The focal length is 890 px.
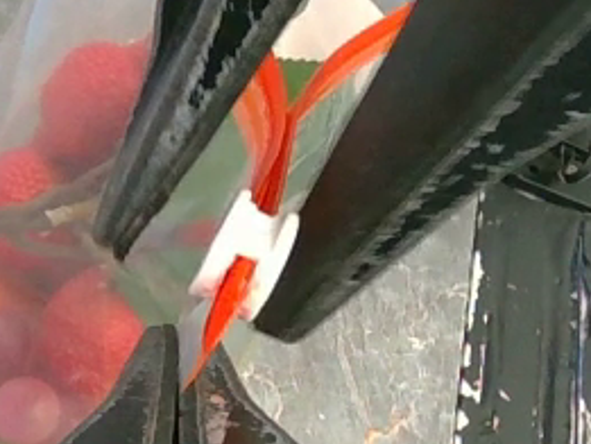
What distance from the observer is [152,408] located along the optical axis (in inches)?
4.08

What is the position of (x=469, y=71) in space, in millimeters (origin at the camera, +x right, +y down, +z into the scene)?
(20, -17, 104)

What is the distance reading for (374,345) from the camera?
1.383 ft

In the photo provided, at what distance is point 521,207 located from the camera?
499mm

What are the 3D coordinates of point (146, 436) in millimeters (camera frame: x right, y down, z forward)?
(-16, 23, 94)

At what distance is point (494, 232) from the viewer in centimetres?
48.4

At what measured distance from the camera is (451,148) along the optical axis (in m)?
0.10

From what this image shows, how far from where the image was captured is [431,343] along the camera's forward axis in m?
0.43

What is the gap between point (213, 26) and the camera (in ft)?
0.32

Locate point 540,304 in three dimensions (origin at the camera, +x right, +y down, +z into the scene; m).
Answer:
(0.123, 0.042, 0.468)

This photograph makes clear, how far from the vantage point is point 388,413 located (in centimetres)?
40.6

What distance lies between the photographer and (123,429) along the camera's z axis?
0.10 meters
